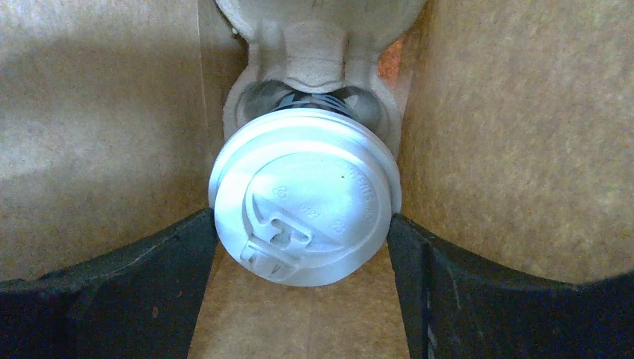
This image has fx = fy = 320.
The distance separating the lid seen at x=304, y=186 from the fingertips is two centimetres.
